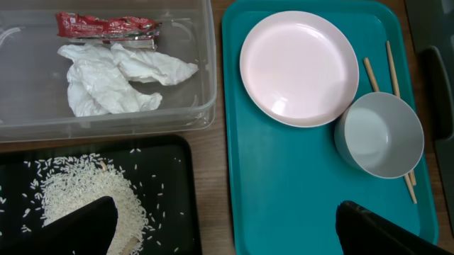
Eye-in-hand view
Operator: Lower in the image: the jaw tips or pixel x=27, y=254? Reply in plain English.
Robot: Pixel x=27, y=254 is lower in the image.
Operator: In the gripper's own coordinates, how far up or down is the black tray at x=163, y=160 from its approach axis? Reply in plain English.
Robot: Move 0.111 metres down.
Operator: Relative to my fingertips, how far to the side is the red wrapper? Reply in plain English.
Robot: About 0.138 metres to the left, I think.
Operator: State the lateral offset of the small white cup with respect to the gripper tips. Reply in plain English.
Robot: 0.240 metres to the right, approximately.
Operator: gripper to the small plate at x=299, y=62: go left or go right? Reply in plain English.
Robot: Right, judging by the image.
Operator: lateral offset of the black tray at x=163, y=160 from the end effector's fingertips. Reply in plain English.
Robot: 0.090 metres to the left, more or less.
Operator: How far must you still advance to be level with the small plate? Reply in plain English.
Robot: 0.308 metres or so.
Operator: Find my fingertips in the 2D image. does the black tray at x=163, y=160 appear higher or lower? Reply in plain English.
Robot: The black tray at x=163, y=160 is higher in the 2D image.
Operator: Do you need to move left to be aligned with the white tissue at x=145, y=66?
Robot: yep
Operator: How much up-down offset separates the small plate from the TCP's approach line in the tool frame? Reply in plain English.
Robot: Approximately 0.004 metres up.
